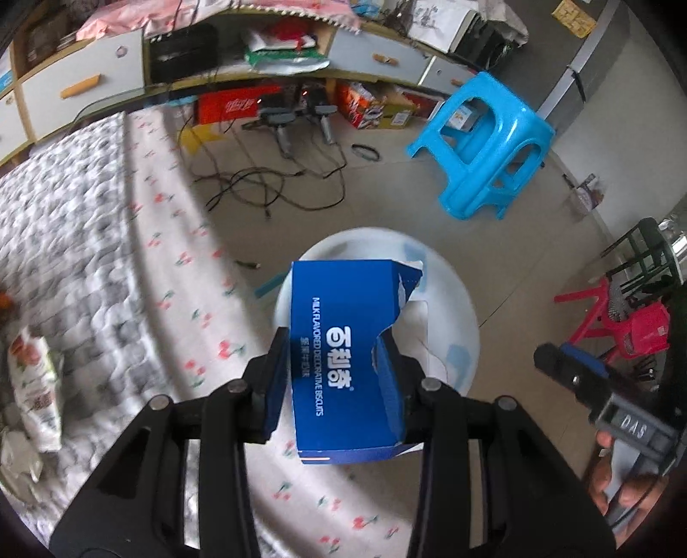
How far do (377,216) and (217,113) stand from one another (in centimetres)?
60.4

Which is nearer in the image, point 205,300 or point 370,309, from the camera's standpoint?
point 370,309

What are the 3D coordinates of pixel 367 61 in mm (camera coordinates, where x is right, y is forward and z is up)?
(121, 707, 732)

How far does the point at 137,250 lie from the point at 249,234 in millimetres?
403

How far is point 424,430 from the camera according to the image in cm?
6.4

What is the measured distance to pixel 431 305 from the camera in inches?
11.00

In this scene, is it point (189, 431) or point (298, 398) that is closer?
point (189, 431)

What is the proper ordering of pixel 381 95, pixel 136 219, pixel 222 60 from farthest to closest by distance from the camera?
pixel 381 95 → pixel 222 60 → pixel 136 219

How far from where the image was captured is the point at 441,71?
2.784 feet

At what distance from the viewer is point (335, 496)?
123mm

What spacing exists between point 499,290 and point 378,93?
2.806 ft

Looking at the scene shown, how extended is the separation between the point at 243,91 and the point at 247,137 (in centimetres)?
16.6

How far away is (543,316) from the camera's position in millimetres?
750

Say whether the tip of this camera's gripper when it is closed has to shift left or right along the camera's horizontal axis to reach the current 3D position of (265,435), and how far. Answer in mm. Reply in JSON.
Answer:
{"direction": "left", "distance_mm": 19}

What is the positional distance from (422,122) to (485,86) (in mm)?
593

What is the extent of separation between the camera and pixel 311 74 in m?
0.679

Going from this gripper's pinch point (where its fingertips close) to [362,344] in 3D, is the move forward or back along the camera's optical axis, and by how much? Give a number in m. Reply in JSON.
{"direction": "back", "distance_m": 0.023}

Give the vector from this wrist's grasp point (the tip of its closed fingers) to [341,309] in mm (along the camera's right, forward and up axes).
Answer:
(4, -18, 18)

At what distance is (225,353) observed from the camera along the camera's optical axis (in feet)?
0.505

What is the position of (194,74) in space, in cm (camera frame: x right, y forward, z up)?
(-37.6, 49.7, 53.3)

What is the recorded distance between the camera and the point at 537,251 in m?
0.941

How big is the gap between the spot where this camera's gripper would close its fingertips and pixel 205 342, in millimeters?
88

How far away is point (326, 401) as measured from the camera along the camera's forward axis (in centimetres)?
10.1

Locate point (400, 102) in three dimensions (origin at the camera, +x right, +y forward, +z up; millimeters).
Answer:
(277, 895, 681)

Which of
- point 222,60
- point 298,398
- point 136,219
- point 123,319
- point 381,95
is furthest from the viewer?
point 381,95

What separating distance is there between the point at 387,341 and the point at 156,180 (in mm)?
245
